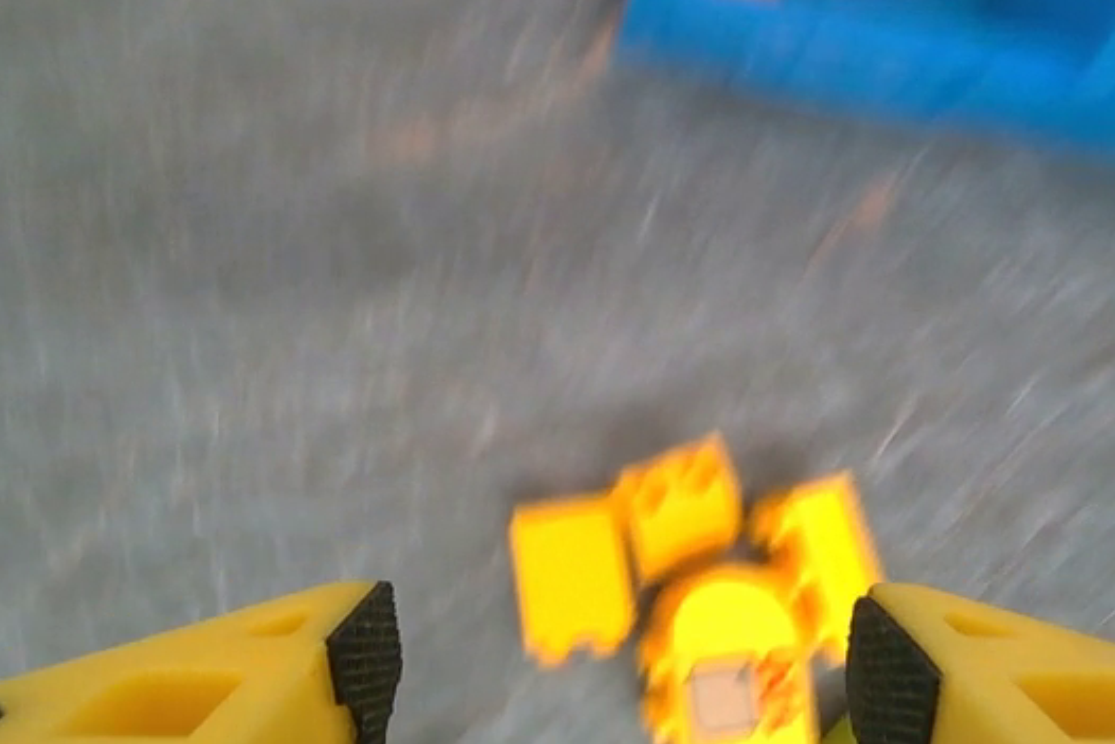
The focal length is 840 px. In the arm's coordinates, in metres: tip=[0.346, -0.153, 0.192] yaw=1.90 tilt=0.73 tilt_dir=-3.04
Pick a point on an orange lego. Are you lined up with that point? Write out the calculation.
Orange lego: at (573, 586)
Spot straight below the gripper: (525, 570)
Offset right in the picture ~ 0.013 m
Offset up in the picture ~ -0.005 m
Picture right, in the arm's axes = (cos(yaw), sin(yaw)) = (cos(1.90), sin(1.90)) = (-0.323, 0.946)
Picture up, in the arm's axes = (-sin(yaw), cos(yaw)) = (-0.946, -0.323)
Move = offset right * picture right + offset up * picture up = 0.013 * (-0.323, 0.946) + (-0.005) * (-0.946, -0.323) = (0.001, 0.014) m
New position = tip + move = (0.346, -0.153) + (0.001, 0.014) = (0.347, -0.139) m
Distance to move = sqrt(0.001**2 + 0.014**2) = 0.014 m
Lined up (within 0.02 m)? 0.014 < 0.02, so yes
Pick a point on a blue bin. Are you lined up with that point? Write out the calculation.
Blue bin: at (1035, 3)
Spot straight below the gripper: (525, 570)
Offset right in the picture ~ 0.170 m
Offset up in the picture ~ 0.186 m
Picture right, in the arm's axes = (cos(yaw), sin(yaw)) = (cos(1.90), sin(1.90)) = (-0.323, 0.946)
Picture up, in the arm's axes = (-sin(yaw), cos(yaw)) = (-0.946, -0.323)
Move = offset right * picture right + offset up * picture up = 0.170 * (-0.323, 0.946) + 0.186 * (-0.946, -0.323) = (-0.231, 0.101) m
New position = tip + move = (0.346, -0.153) + (-0.231, 0.101) = (0.115, -0.052) m
Distance to move = sqrt((-0.231)**2 + 0.101**2) = 0.252 m
Lined up (within 0.02 m)? 0.252 >= 0.02, so no
